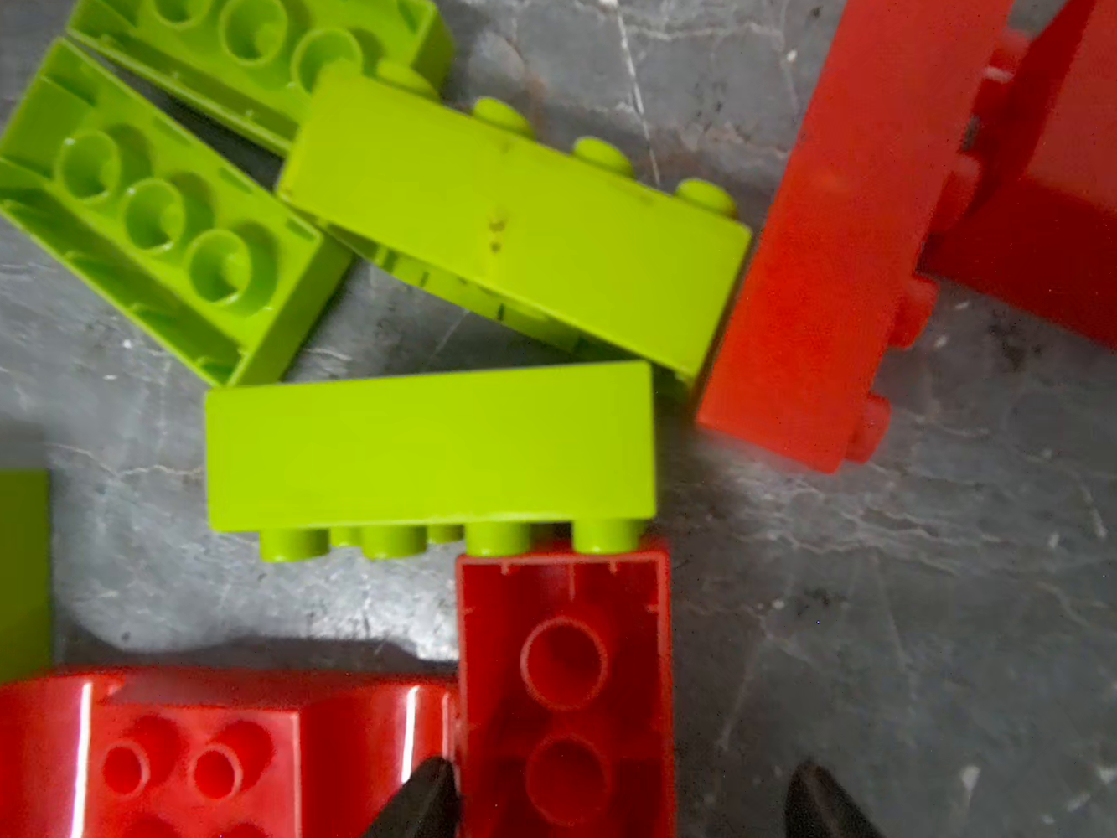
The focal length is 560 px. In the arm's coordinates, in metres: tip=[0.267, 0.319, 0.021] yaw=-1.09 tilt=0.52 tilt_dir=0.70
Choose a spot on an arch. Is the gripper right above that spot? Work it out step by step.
Arch: at (186, 787)
Spot straight below the gripper: (624, 785)
Offset right in the picture: about -0.072 m
Offset up in the picture: about 0.000 m
Picture right, in the arm's axes = (cos(yaw), sin(yaw)) = (cos(-1.09), sin(-1.09)) = (0.462, -0.887)
Picture up, in the arm's axes = (-sin(yaw), cos(yaw)) = (0.887, 0.462)
Move = offset right * picture right + offset up * picture up = -0.072 * (0.462, -0.887) + 0.000 * (0.887, 0.462) = (-0.033, 0.064) m
Goal = tip + move = (0.267, 0.319) + (-0.033, 0.064) = (0.234, 0.383) m
Distance to move = sqrt((-0.033)^2 + 0.064^2) = 0.072 m
Lined up (within 0.02 m)? 0.072 >= 0.02, so no
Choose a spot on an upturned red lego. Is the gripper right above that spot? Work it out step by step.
Upturned red lego: at (563, 656)
Spot straight below the gripper: (624, 785)
Offset right in the picture: about -0.009 m
Offset up in the picture: about 0.023 m
Picture right, in the arm's axes = (cos(yaw), sin(yaw)) = (cos(-1.09), sin(-1.09)) = (0.462, -0.887)
Picture up, in the arm's axes = (-sin(yaw), cos(yaw)) = (0.887, 0.462)
Move = offset right * picture right + offset up * picture up = -0.009 * (0.462, -0.887) + 0.023 * (0.887, 0.462) = (0.016, 0.019) m
Goal = tip + move = (0.267, 0.319) + (0.016, 0.019) = (0.283, 0.338) m
Distance to move = sqrt(0.016^2 + 0.019^2) = 0.025 m
Lined up (within 0.02 m)? 0.025 >= 0.02, so no
